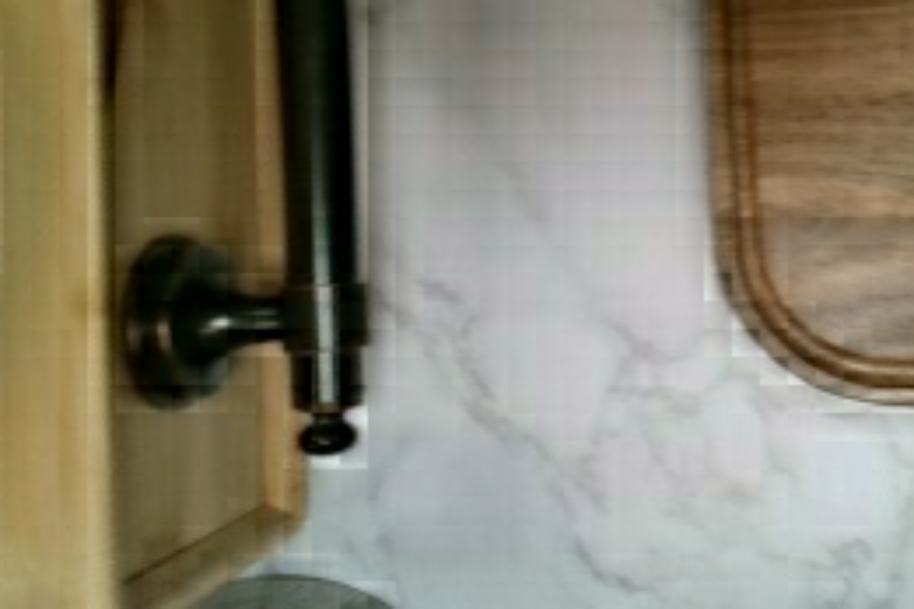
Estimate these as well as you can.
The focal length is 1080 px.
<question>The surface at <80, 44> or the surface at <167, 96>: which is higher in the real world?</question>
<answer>the surface at <80, 44></answer>
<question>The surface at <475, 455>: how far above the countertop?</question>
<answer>0.000 m</answer>
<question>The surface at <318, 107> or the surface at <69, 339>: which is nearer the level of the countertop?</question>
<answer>the surface at <318, 107></answer>
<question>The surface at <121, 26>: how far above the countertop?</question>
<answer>0.107 m</answer>
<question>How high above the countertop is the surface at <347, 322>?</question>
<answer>0.089 m</answer>
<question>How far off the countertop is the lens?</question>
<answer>0.391 m</answer>
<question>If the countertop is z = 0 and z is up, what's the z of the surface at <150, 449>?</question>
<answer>0.100 m</answer>
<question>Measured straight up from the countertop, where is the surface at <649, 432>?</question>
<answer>0.000 m</answer>
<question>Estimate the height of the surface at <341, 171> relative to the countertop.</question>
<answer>0.085 m</answer>
